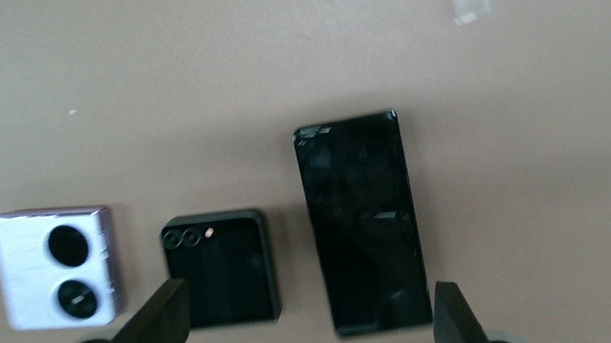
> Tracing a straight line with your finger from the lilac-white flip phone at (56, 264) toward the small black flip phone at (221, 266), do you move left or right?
right
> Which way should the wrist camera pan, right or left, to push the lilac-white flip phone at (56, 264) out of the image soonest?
right
